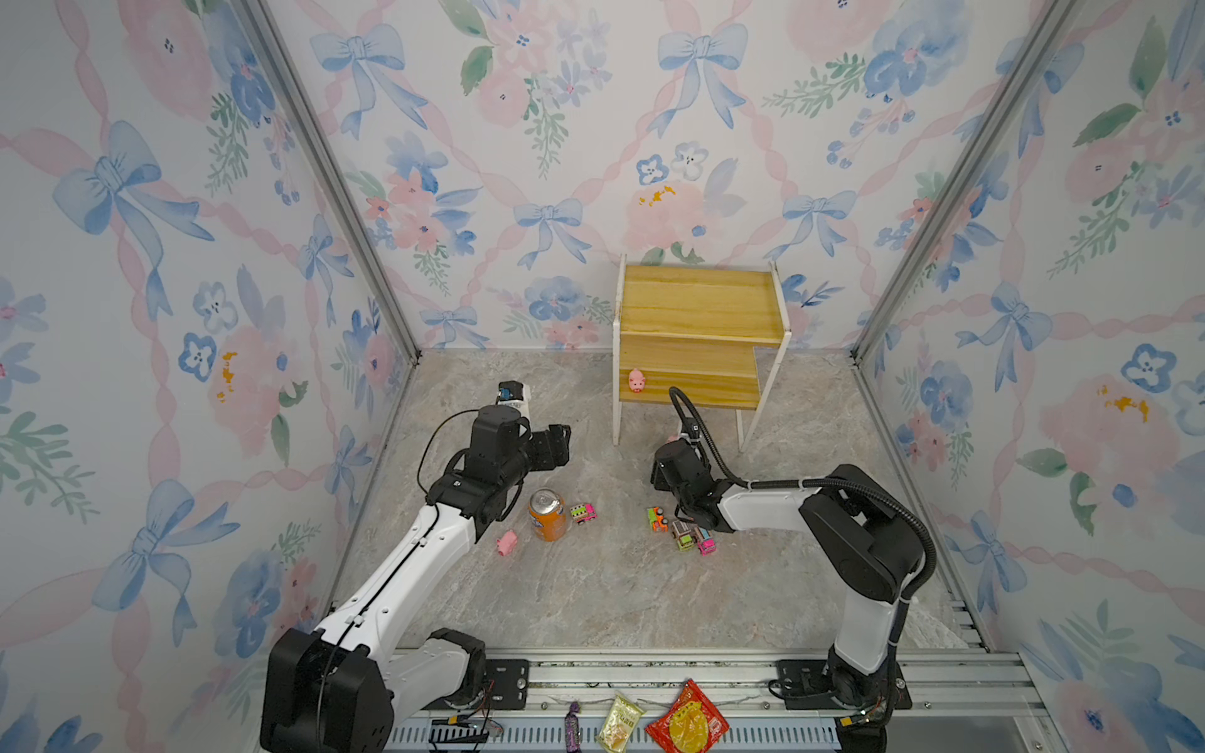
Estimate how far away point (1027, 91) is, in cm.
76.7
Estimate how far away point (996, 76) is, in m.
0.79
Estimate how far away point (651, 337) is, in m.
0.80
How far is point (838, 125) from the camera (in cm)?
84.7
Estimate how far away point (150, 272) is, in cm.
52.9
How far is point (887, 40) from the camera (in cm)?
75.2
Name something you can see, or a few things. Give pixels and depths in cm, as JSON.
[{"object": "pink pig toy", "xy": [509, 540], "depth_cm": 89.1}, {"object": "wooden two-tier shelf", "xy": [690, 336], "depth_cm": 79.8}, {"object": "red snack packet", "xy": [691, 713], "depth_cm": 71.8}, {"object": "aluminium front rail", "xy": [767, 704], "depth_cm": 74.1}, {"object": "orange soda can", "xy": [546, 512], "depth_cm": 83.4}, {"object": "pink green toy truck", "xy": [585, 512], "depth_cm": 91.8}]
